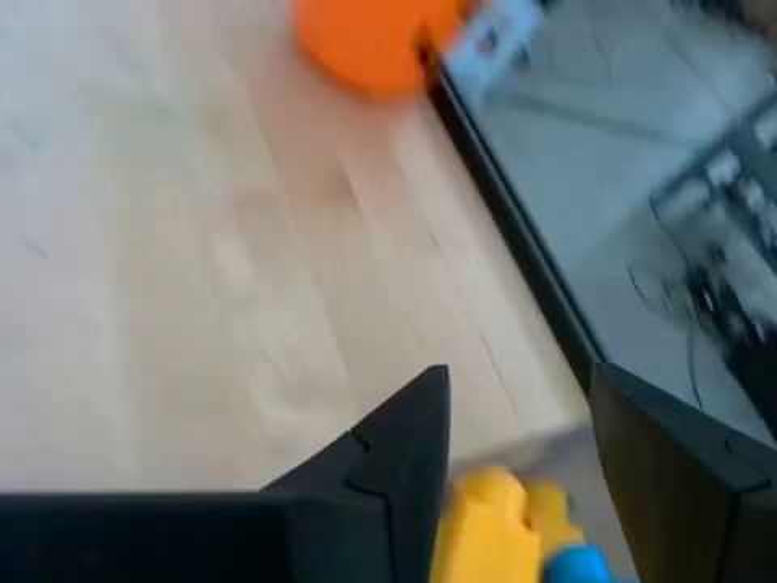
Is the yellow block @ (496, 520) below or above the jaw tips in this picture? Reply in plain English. The yellow block @ (496, 520) appears below the jaw tips in the picture.
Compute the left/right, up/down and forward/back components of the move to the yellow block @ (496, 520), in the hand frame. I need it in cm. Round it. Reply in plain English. Approximately 0 cm to the left, 8 cm down and 4 cm forward.
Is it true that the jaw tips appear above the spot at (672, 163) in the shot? No.
